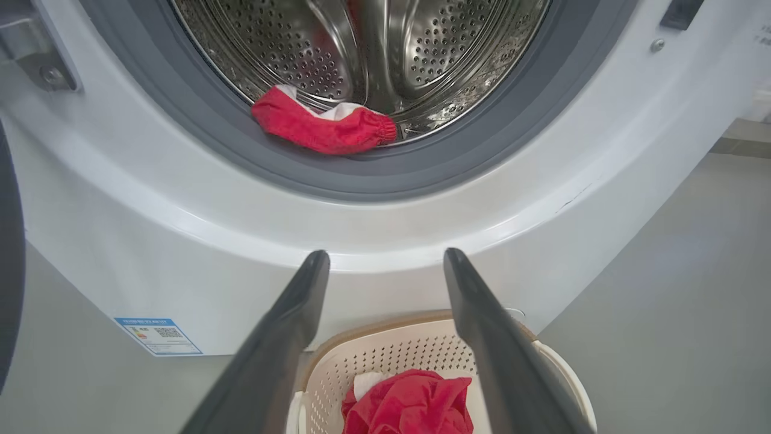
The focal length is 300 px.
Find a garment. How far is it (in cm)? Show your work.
Pixel: (325, 127)
Edges: (253, 104), (389, 142)
Size in pixels = sqrt((389 - 253)^2 + (142 - 104)^2) = 141 px
Physical size ≈ 12.8 cm
Depth = focal length * physical size / size in pixels = 300 * 12.8 / 141 = 27.2 cm
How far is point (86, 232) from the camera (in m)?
0.24
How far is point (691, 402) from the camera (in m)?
0.46
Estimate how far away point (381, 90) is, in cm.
52.6
